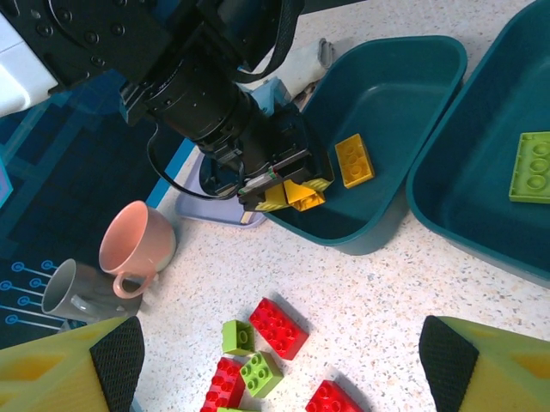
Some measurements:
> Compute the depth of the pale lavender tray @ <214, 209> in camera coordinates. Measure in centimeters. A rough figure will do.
Roughly 53 cm.
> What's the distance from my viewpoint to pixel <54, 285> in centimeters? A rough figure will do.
Roughly 50 cm.
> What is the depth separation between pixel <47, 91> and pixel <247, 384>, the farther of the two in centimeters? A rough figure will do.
Roughly 16 cm.
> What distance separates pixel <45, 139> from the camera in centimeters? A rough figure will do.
Roughly 57 cm.
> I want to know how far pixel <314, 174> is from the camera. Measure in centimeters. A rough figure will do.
Roughly 29 cm.
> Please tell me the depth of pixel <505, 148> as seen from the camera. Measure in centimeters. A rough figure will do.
Roughly 31 cm.
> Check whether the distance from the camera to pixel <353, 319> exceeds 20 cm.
Yep.
